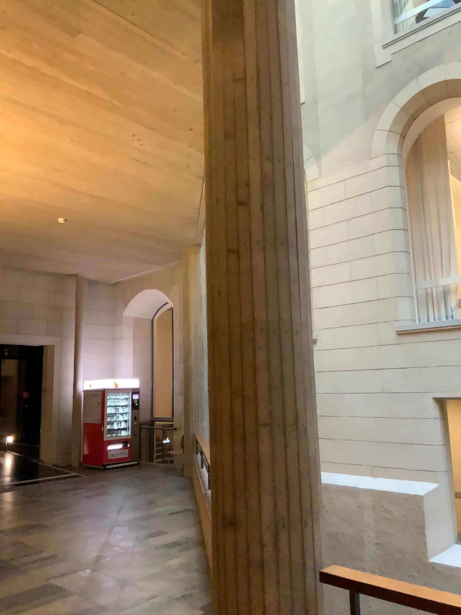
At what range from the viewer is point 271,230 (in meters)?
2.47

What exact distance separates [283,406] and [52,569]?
12.0 ft

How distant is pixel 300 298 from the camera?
2488mm

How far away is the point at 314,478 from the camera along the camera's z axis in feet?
7.83

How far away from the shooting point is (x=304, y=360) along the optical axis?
8.09ft

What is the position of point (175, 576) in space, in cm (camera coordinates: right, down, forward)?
(-49, 249, 462)

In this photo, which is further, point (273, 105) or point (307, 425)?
point (273, 105)

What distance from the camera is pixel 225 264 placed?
2.52 meters

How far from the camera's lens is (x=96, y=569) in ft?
15.6

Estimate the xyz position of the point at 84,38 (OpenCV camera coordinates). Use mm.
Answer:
(-1244, -2244, 4371)

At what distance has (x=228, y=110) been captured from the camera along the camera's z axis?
265 cm

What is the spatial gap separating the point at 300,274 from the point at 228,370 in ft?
1.93

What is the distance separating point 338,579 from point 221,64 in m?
2.55

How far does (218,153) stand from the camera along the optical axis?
268cm

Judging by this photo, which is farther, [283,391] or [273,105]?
[273,105]

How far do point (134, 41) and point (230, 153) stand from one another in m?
2.60

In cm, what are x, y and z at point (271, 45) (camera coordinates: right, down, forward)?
(22, -132, 264)

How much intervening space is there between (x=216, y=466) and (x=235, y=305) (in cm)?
76

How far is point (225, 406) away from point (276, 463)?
34 cm

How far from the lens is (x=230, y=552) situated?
2275 mm
